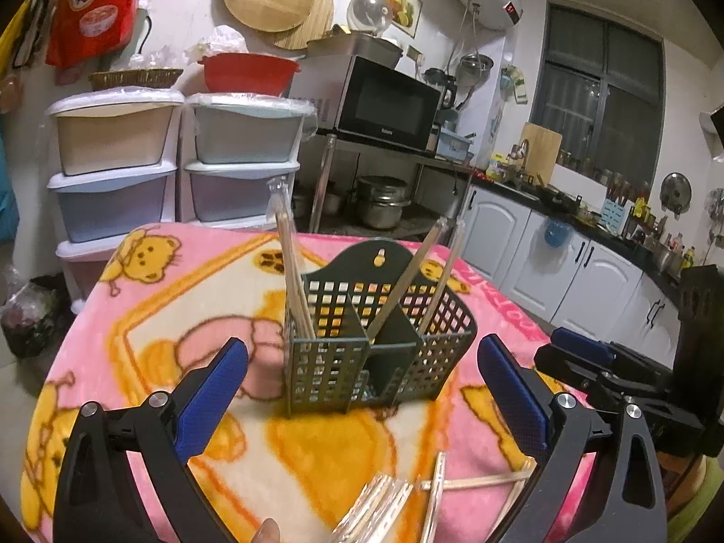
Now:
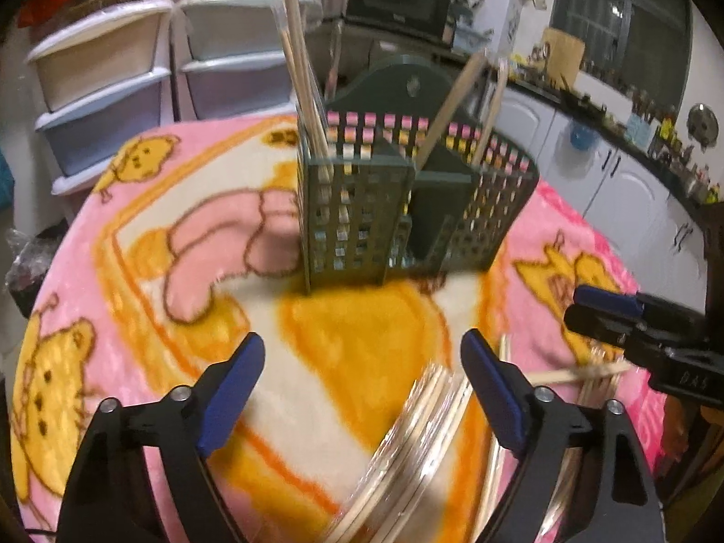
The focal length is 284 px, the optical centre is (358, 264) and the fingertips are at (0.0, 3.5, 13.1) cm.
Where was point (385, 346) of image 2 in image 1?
[345, 459]
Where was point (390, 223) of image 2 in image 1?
[352, 375]
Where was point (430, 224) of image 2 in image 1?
[384, 372]
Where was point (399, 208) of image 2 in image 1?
[359, 367]
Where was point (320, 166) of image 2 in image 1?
[302, 343]
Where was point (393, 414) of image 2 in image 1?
[349, 505]
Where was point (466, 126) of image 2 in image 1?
[422, 287]
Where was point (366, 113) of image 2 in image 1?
[341, 282]
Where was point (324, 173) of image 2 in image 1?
[304, 346]
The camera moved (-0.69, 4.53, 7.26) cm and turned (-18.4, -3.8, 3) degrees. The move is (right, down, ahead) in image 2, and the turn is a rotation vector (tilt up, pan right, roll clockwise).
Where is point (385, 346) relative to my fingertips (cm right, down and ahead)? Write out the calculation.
In image 1: (345, 459)
Lens distortion: too large to triangulate
Depth by eye ≈ 18.8 cm
Right of the camera ≈ 1.9 cm
Down from the camera ≈ 5.6 cm
From the fingertips = (right, down, depth) − fingertips = (1.9, 5.6, 18.8) − (0.0, 3.5, 13.1) = (1.9, 2.1, 5.7) cm
Between the fingers? no
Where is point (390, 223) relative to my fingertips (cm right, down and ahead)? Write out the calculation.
In image 1: (352, 375)
Lens distortion: too large to triangulate
Depth by eye ≈ 18.6 cm
Right of the camera ≈ 2.2 cm
Down from the camera ≈ -2.8 cm
From the fingertips = (right, down, depth) − fingertips = (2.2, -2.8, 18.6) − (0.0, 3.5, 13.1) = (2.2, -6.3, 5.5) cm
Between the fingers? no
